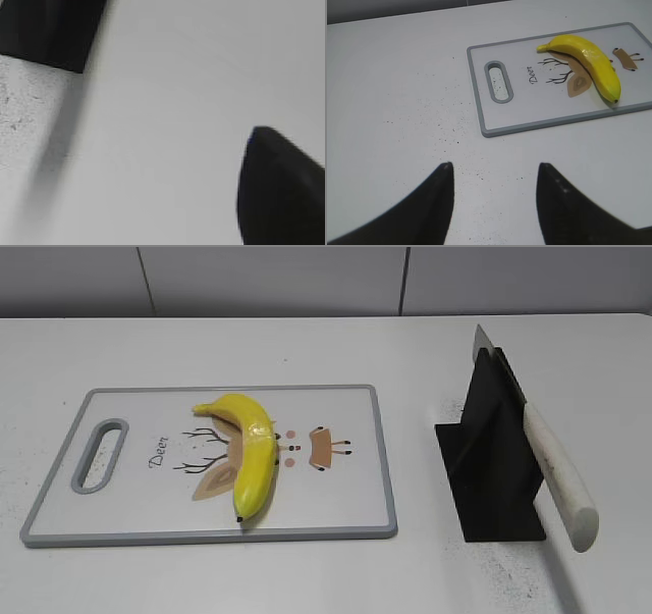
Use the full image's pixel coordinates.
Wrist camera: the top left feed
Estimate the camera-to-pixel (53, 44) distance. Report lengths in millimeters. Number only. 411
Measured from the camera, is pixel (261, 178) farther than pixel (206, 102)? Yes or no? No.
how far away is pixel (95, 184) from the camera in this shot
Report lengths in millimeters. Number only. 367
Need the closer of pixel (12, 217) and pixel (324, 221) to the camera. pixel (324, 221)
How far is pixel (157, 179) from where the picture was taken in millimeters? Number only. 376
